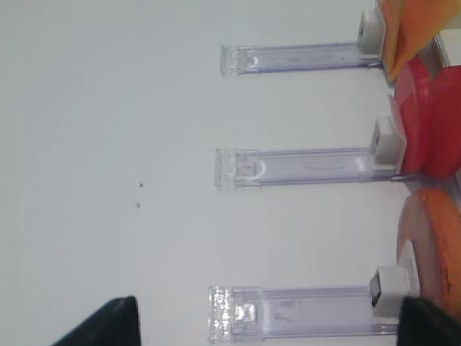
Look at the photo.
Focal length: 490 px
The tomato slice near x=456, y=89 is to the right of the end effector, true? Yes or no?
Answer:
yes
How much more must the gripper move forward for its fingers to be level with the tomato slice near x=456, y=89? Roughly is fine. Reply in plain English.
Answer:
Ignoring sideways offset, the tomato slice near x=456, y=89 is ahead of the fingertips along the approach axis by 9 in.
